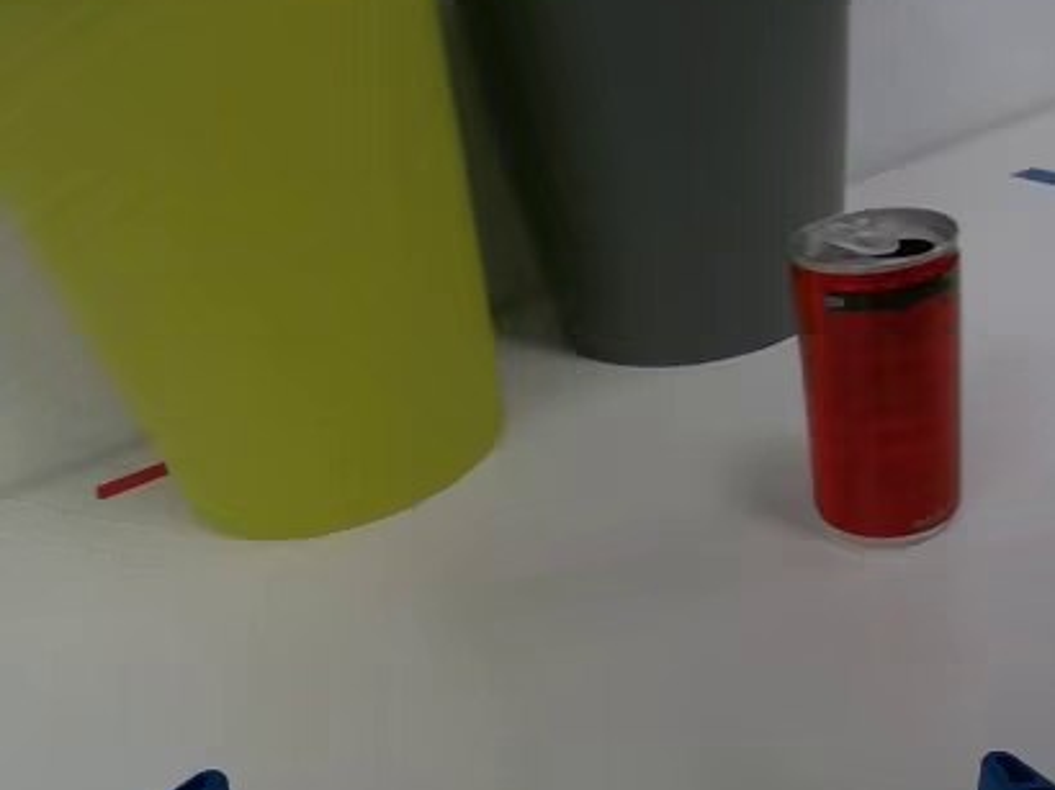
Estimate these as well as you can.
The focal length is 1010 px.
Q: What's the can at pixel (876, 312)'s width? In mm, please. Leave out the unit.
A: 49
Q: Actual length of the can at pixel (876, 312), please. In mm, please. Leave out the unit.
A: 111
